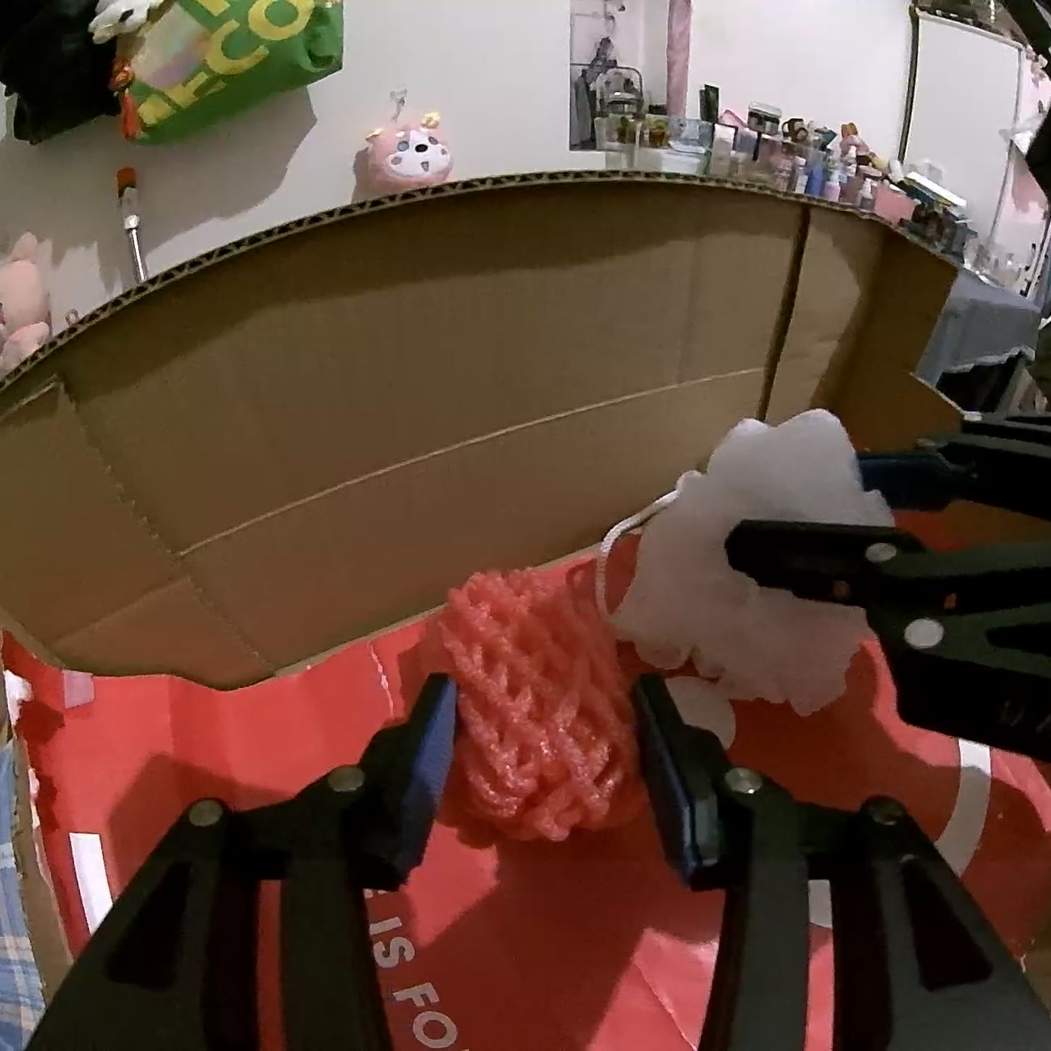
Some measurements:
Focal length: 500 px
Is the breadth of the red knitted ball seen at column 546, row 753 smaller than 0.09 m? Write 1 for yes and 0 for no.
1
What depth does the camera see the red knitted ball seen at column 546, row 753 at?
The red knitted ball seen at column 546, row 753 sits about 9.7 cm away.
